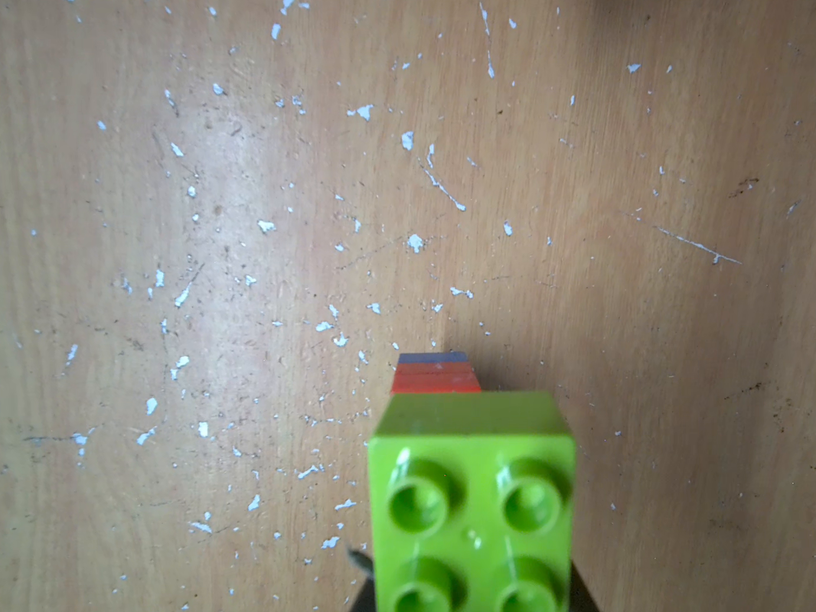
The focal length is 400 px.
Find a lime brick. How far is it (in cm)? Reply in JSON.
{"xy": [470, 456], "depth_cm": 6.0}
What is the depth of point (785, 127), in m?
0.23
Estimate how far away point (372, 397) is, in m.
0.23
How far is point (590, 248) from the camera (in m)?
0.23
